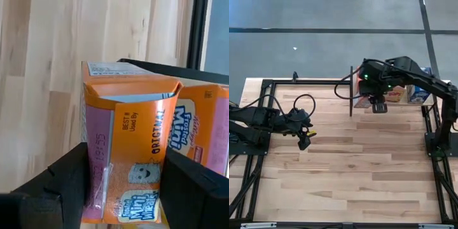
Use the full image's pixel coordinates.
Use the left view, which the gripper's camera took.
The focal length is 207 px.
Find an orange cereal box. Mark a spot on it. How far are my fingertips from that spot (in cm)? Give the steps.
Where the fingertips would meet: pixel (122, 149), depth ≈ 10.9 cm
Orange cereal box: pixel (130, 146), depth ≈ 8.1 cm
Forward = object depth − fingertip depth = 8.1 − 10.9 = -2.8 cm
Right of the fingertips ≈ 0.0 cm
Down from the fingertips ≈ -0.6 cm
Distance = √(forward² + right² + down²) = √((-2.8)² + 0.0² + (-0.6)²) = 2.9 cm
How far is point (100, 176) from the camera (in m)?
0.085
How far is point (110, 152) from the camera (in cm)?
8.1
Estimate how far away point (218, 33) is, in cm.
148.5
